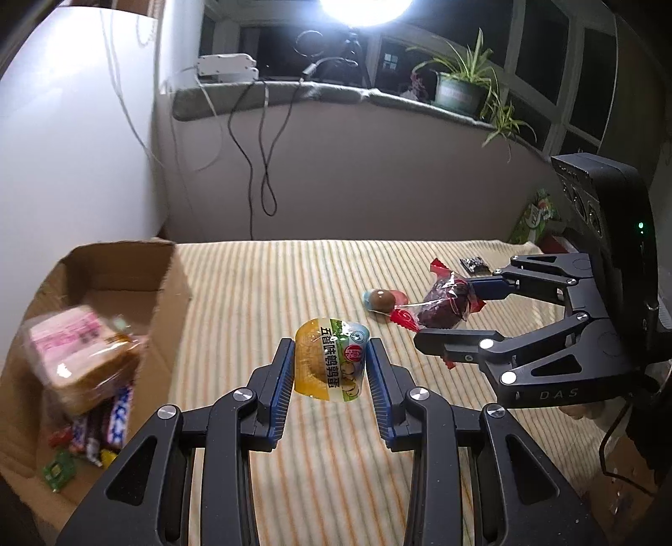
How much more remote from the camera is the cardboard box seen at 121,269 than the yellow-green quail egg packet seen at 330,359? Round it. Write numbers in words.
four inches
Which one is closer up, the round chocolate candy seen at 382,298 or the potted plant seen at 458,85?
the round chocolate candy
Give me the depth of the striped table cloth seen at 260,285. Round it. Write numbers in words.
ten inches
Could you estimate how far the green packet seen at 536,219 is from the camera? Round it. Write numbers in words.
twenty-eight inches
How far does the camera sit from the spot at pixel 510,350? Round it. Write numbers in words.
four inches
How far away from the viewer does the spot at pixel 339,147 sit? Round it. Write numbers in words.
twenty-one inches
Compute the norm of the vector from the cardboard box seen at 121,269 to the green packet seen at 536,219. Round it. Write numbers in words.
forty-five inches
